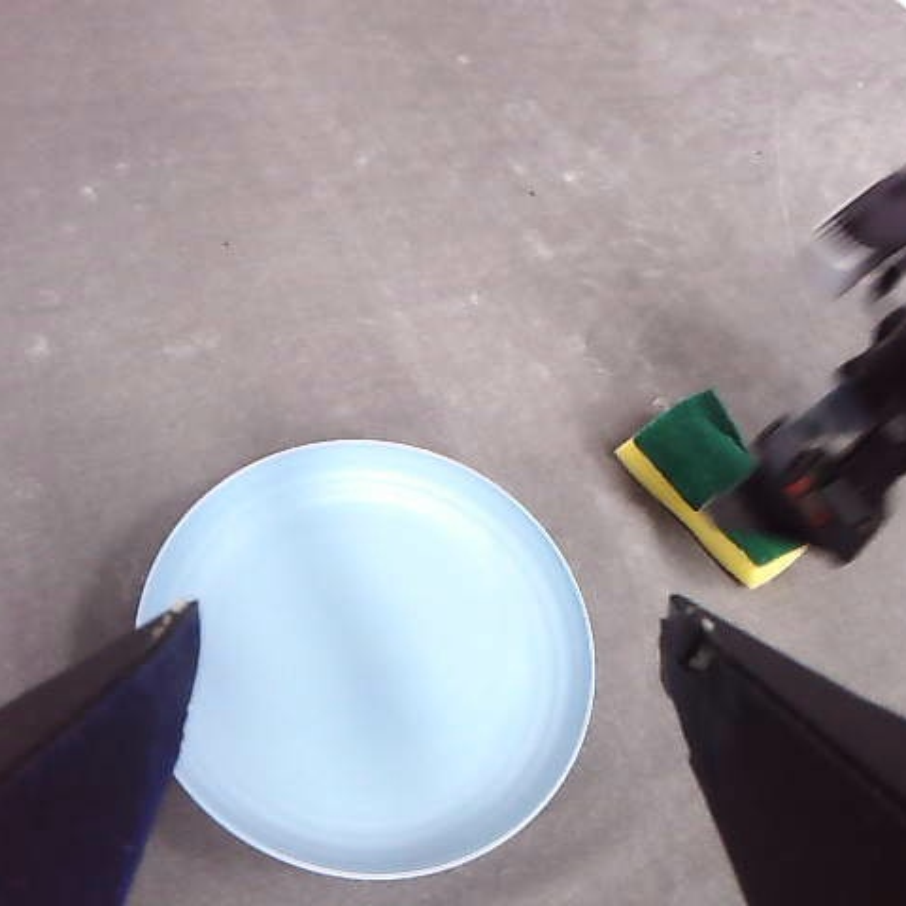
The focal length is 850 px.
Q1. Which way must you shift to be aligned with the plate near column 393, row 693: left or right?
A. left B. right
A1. A

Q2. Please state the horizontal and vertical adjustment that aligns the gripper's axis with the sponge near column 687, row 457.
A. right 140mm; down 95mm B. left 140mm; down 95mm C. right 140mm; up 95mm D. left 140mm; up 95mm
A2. A

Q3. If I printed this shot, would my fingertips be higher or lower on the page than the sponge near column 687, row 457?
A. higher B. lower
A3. B

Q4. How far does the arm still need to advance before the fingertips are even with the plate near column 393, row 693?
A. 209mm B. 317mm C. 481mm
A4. A

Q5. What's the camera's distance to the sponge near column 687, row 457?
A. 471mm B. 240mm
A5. A

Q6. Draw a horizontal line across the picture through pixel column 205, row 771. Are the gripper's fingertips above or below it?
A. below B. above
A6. B

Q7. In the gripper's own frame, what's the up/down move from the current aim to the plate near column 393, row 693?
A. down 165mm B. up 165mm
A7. A

